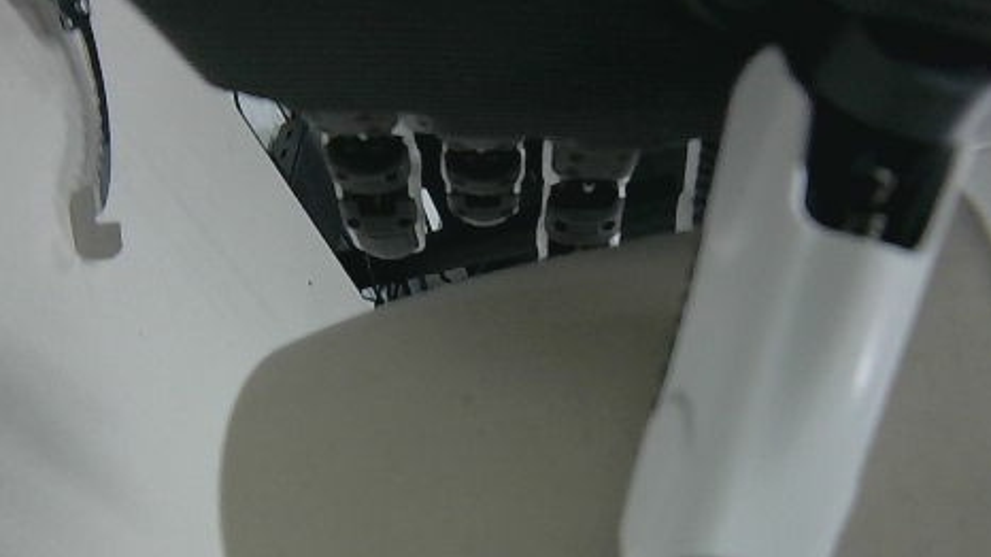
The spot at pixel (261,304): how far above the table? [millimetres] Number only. 0
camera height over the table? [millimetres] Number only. 276
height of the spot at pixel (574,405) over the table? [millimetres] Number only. 258
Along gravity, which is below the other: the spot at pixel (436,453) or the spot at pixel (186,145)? spot at pixel (186,145)
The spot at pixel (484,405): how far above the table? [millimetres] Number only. 247
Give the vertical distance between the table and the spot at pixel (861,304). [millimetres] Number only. 286
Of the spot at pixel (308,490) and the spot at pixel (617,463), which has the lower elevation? spot at pixel (308,490)
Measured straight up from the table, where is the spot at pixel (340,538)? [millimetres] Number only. 226
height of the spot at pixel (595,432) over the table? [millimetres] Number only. 260
